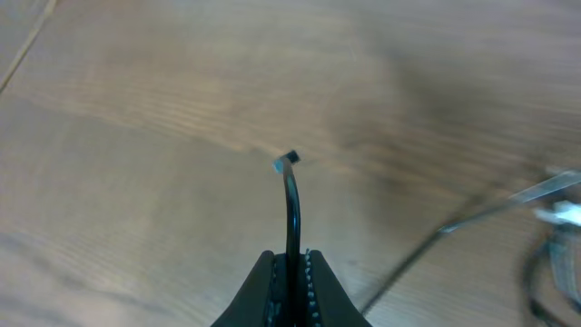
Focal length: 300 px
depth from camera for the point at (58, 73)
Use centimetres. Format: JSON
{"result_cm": 44.0}
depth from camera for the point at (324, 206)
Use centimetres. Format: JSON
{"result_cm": 28.5}
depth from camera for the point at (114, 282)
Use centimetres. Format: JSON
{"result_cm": 31.3}
